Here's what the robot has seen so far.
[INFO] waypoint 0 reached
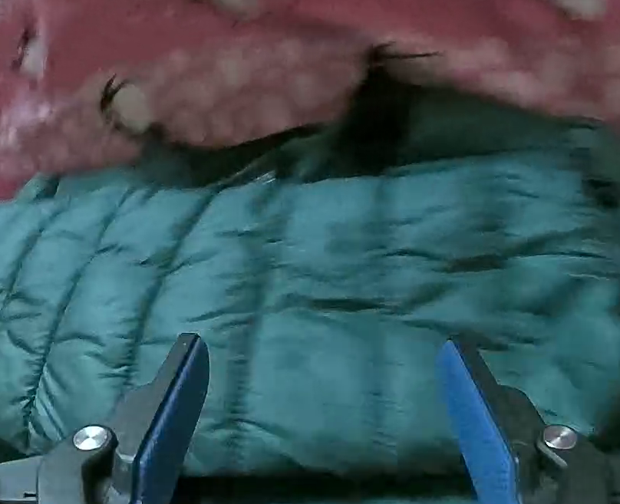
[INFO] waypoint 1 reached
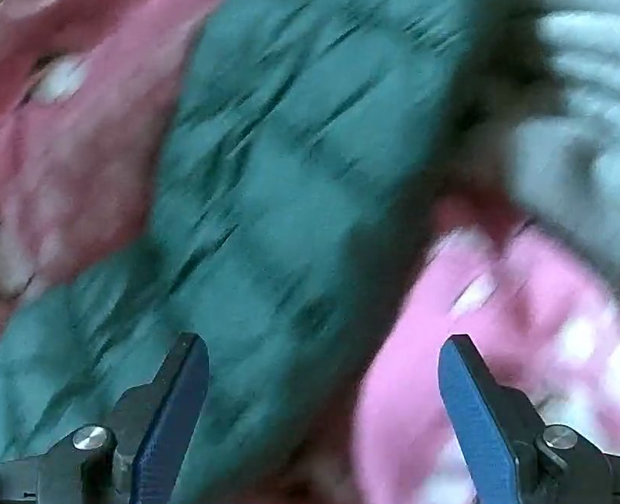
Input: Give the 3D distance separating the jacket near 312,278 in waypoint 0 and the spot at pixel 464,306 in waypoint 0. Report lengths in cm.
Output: Going straight from the jacket near 312,278 in waypoint 0 to the spot at pixel 464,306 in waypoint 0 covers 6.1 centimetres.
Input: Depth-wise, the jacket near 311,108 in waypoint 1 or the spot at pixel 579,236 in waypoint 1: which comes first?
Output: Of the spot at pixel 579,236 in waypoint 1 and the jacket near 311,108 in waypoint 1, the one nearer the lens is the spot at pixel 579,236 in waypoint 1.
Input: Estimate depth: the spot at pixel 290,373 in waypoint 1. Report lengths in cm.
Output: The range from the camera to the spot at pixel 290,373 in waypoint 1 is 15.5 centimetres.
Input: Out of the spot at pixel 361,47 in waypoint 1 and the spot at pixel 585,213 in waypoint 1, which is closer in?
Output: Comparing the spot at pixel 361,47 in waypoint 1 with the spot at pixel 585,213 in waypoint 1, the nearer to the camera is the spot at pixel 585,213 in waypoint 1.
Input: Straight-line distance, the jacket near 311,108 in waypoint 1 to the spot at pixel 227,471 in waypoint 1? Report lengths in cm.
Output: The vector from the jacket near 311,108 in waypoint 1 to the spot at pixel 227,471 in waypoint 1 has a length of 13.6 centimetres.
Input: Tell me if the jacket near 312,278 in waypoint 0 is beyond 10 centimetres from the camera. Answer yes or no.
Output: yes
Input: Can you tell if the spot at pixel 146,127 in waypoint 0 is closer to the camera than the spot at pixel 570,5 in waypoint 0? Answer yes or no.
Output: no
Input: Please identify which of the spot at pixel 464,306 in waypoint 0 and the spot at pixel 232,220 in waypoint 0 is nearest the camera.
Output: For the spot at pixel 464,306 in waypoint 0 versus the spot at pixel 232,220 in waypoint 0, closer to the camera is the spot at pixel 464,306 in waypoint 0.
